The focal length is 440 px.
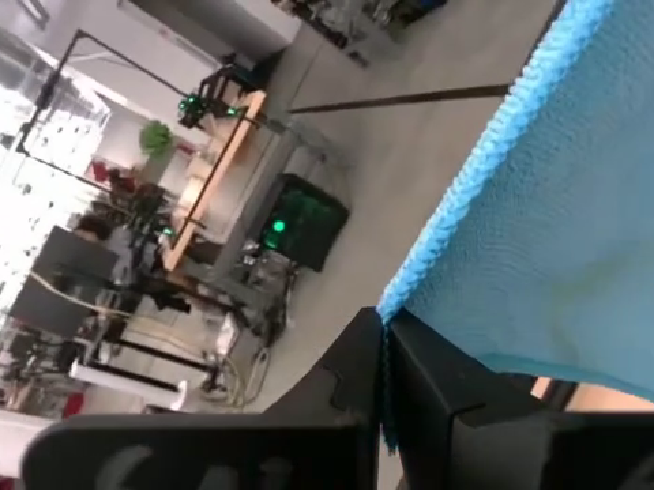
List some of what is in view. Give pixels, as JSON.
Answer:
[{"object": "hem", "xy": [457, 196]}]

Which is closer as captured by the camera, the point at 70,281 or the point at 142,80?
the point at 70,281

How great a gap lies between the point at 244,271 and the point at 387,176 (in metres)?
1.201

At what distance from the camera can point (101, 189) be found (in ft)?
11.256

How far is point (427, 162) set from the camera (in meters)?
2.451

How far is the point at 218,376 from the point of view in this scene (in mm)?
3366

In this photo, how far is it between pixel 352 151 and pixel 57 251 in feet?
6.841

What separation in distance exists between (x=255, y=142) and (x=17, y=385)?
279.8 centimetres

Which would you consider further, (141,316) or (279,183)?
(141,316)

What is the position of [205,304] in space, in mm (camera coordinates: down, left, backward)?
(443, 908, -3312)

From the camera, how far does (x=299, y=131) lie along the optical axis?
116.68 inches

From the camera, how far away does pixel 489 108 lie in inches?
86.88

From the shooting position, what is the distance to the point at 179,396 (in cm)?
344.0

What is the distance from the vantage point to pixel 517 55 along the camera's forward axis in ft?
7.221

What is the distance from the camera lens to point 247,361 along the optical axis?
10.545 feet

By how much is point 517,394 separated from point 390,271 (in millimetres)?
2271

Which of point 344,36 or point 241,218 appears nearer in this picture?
point 241,218

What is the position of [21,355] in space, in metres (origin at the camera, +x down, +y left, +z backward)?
(0.892, 2.452, -3.556)
